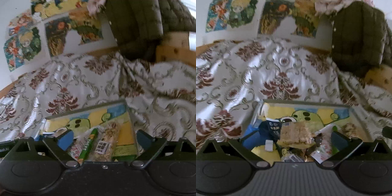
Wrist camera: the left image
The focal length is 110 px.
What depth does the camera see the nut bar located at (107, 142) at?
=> 24.2 cm
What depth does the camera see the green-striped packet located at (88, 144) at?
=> 26.7 cm
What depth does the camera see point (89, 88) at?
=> 54.9 cm
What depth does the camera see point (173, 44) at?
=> 39.0 cm
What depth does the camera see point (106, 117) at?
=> 38.2 cm
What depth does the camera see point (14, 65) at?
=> 96.9 cm
